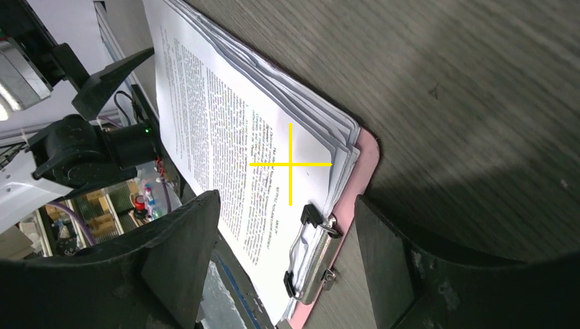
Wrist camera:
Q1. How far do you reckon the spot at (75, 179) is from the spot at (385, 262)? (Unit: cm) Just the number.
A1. 42.1

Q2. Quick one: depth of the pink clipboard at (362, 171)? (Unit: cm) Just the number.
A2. 14.3

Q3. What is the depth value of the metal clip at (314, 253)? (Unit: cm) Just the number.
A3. 19.4

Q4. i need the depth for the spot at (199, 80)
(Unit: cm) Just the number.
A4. 26.3

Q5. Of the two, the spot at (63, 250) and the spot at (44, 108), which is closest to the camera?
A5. spot at (44, 108)

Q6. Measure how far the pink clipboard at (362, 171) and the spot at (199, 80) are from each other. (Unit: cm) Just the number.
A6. 18.5

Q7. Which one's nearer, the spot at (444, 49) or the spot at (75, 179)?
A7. spot at (444, 49)

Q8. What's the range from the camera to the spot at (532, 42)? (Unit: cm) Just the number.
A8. 7.9

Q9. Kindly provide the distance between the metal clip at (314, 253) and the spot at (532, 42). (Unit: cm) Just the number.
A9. 15.5

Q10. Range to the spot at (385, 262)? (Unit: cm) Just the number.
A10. 10.1

